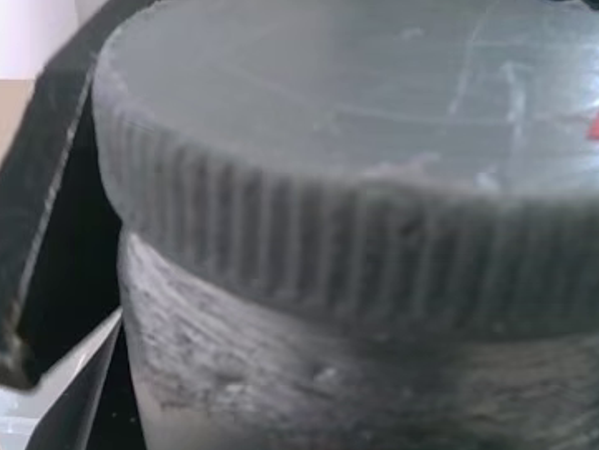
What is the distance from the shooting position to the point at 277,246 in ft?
0.165

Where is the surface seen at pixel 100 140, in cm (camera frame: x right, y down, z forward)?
(-1.8, -0.8, 5.9)

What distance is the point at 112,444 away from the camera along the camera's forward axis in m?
0.059

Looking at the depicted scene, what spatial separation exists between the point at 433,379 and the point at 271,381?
13 mm

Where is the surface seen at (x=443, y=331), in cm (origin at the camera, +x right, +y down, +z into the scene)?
(1.1, 0.8, 5.1)

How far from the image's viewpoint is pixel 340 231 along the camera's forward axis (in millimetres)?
49

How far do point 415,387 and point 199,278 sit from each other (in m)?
0.020

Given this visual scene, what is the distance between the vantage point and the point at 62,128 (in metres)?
0.063

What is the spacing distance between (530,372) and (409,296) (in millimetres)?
14

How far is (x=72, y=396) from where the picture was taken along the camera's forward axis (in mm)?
64

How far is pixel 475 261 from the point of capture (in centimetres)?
4.9

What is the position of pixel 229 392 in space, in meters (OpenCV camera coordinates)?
(-0.006, 0.014, 0.054)

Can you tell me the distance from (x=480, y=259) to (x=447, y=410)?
0.014m

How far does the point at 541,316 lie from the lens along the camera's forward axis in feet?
0.168

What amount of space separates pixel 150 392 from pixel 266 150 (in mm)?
24

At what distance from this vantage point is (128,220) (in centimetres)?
5.7

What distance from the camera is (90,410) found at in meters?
0.063
